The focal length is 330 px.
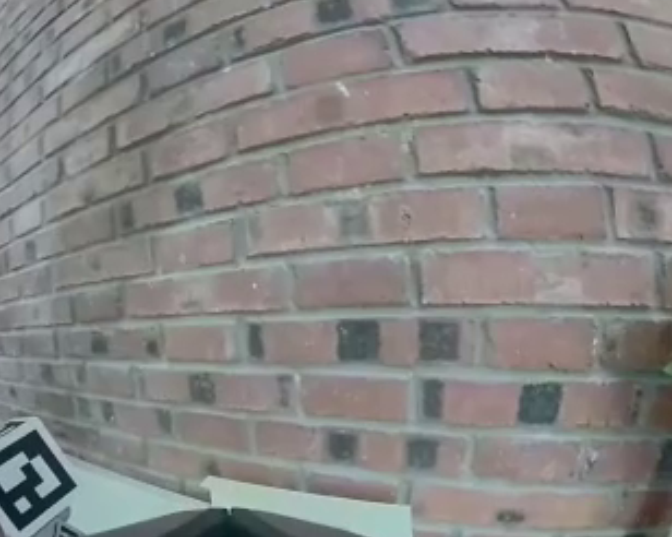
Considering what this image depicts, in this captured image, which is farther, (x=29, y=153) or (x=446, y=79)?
(x=29, y=153)

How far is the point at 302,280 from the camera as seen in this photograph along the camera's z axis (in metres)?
0.34

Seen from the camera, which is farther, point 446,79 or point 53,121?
point 53,121

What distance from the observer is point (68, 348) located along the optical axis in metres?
0.41

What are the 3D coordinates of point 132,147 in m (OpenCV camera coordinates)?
(-0.252, -0.174, 0.383)

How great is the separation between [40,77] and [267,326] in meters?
0.62

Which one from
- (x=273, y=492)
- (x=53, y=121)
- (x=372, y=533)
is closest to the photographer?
(x=372, y=533)

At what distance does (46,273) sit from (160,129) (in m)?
0.32

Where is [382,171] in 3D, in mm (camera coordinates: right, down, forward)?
(45, -91, 326)

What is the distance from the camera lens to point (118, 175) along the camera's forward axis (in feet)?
1.27

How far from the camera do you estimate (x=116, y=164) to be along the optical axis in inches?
15.25

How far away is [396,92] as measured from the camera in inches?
12.80

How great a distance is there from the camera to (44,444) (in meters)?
0.14

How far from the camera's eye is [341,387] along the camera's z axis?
32.7 centimetres

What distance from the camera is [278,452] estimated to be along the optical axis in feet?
1.10

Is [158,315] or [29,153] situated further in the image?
[29,153]

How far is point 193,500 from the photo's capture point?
1.114 ft

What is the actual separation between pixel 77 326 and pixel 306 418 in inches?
15.14

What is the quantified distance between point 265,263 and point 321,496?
0.27 meters

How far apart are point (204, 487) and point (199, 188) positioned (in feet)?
1.28

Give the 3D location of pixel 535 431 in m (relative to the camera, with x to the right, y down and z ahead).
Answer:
(0.203, 0.142, 0.291)

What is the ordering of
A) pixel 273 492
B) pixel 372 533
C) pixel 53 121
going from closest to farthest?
pixel 372 533
pixel 273 492
pixel 53 121

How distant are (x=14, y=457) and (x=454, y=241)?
383mm
